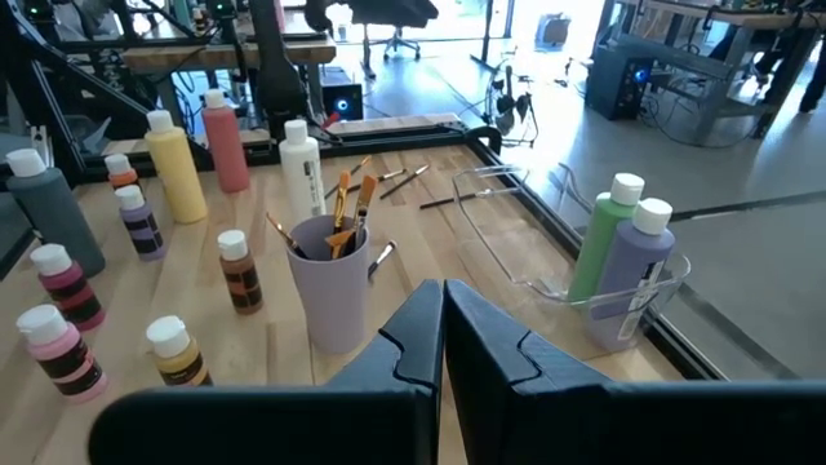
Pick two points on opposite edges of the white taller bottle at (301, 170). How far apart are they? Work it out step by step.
Actual span ≈ 4.6 cm
Endpoints: (284, 173), (320, 167)
Span in the image = sqrt((320 - 284)^2 + (173 - 167)^2) = 36 px
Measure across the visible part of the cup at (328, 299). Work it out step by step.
Actual span ≈ 14.2 cm
Endpoints: (328, 216), (328, 351)
Span in the image = 351 - 216 = 135 px
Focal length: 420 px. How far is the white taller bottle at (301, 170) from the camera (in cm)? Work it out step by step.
Depth = focal length * actual span / span in the image = 420 * 4.6 / 36 = 53.7 cm
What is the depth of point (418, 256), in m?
0.57
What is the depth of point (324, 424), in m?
0.04
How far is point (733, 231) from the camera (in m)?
2.06
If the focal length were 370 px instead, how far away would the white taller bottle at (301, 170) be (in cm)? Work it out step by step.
Depth = focal length * actual span / span in the image = 370 * 4.6 / 36 = 47.3 cm
